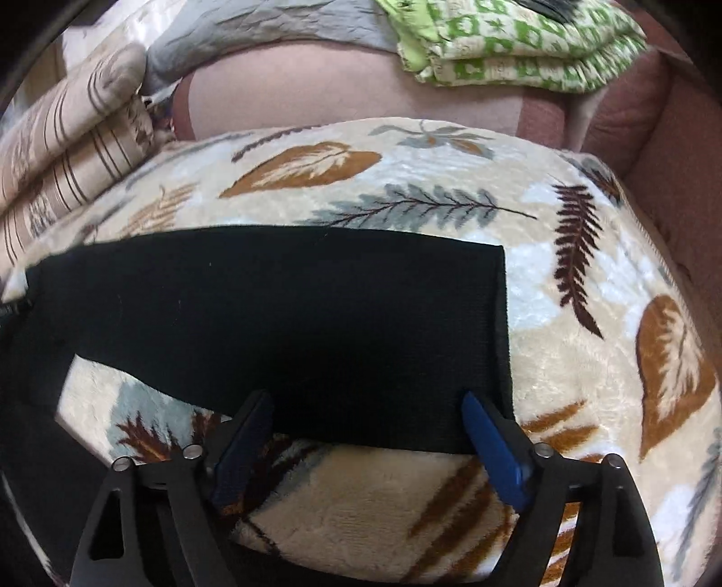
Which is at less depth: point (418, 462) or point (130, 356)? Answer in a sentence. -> That would be point (418, 462).
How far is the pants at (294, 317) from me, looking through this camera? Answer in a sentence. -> It's 13.0 cm away.
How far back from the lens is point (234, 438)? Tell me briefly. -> Maybe 7.6 cm.
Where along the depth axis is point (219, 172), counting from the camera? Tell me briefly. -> Around 25.4 cm.
